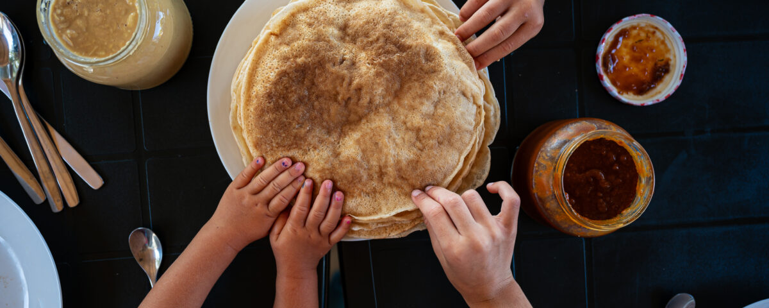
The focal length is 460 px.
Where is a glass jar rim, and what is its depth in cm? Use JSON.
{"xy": [639, 195], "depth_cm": 33.0}
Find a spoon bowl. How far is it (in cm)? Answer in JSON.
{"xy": [147, 251], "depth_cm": 38.3}
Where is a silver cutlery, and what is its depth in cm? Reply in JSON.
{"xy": [46, 140], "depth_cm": 37.5}
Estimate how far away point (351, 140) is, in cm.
29.8
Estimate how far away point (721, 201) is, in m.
0.41
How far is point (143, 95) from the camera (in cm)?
38.5
